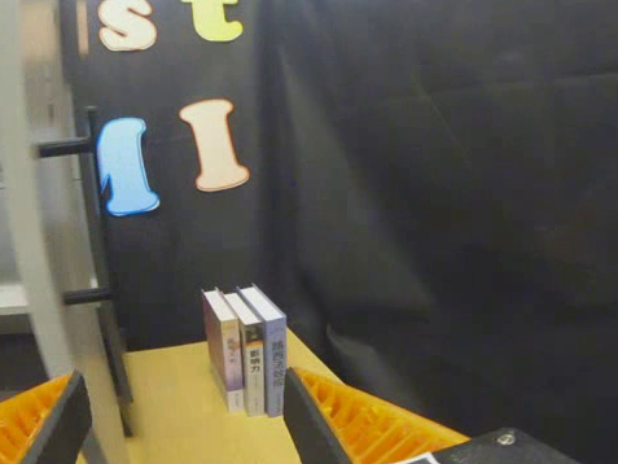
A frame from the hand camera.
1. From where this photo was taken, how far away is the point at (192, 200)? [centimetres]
112.2
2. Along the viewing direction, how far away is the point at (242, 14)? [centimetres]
110.9
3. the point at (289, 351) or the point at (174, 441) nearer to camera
point at (174, 441)
